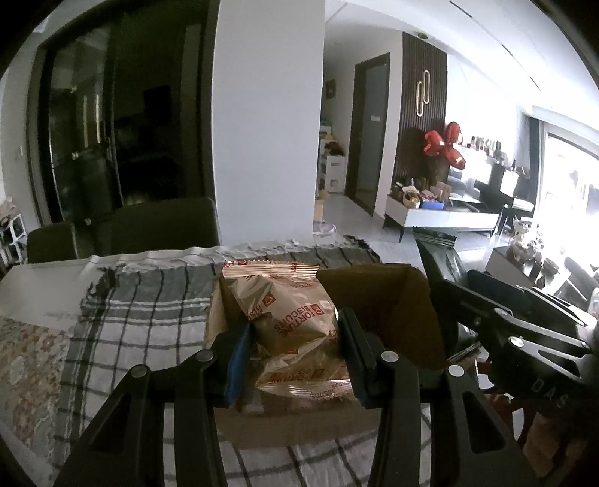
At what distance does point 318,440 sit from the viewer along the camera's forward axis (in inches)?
7.57

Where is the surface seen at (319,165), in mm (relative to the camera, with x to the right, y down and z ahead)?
(364, -1415, 3433)

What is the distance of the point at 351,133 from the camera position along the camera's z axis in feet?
9.760

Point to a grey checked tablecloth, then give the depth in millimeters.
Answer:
[142, 318], 342 millimeters

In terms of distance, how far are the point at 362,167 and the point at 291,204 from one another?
209.7 centimetres

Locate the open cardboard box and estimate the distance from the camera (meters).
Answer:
(404,304), 0.272 meters

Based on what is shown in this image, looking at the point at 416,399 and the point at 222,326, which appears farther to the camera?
the point at 222,326

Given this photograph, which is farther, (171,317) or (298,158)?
(298,158)

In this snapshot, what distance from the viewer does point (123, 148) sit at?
1.046 meters

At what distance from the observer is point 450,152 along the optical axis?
185.0 cm

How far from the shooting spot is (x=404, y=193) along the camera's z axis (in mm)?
2011

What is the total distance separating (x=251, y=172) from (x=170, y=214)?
73.4 centimetres

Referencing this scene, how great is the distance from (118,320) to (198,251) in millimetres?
269

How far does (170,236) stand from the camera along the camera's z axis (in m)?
0.574

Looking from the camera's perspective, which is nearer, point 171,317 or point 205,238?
point 171,317

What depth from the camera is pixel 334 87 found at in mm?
3167

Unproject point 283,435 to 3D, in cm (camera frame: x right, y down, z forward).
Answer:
(-1.1, 15.7, 15.6)

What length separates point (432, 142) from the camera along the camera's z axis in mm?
1912

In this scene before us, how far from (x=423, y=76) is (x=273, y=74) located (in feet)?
5.891

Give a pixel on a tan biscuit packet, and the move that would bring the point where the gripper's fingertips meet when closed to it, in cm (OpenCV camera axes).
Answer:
[295,318], offset (0.0, -0.6, -3.1)
